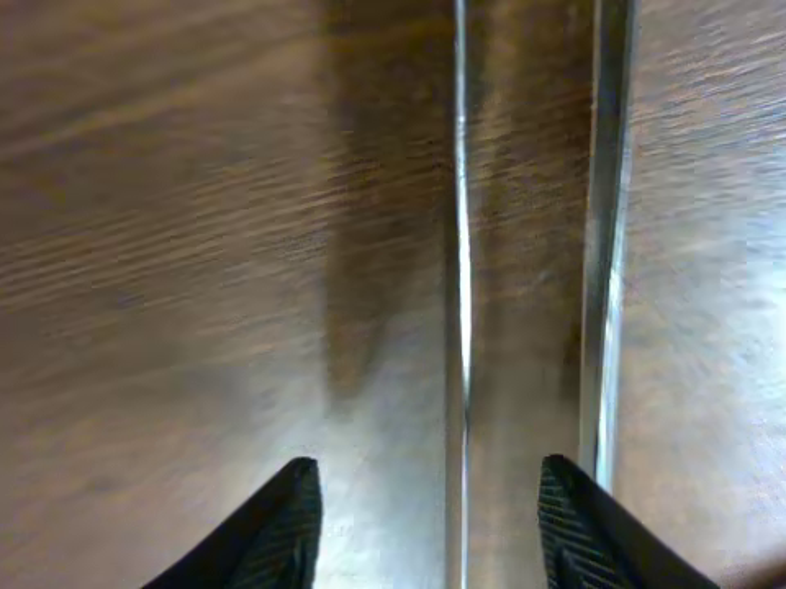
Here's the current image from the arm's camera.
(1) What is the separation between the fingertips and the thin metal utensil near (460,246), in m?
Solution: 0.043 meters
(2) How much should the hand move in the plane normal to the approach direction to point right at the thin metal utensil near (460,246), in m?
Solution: right: 0.005 meters, up: 0.041 meters
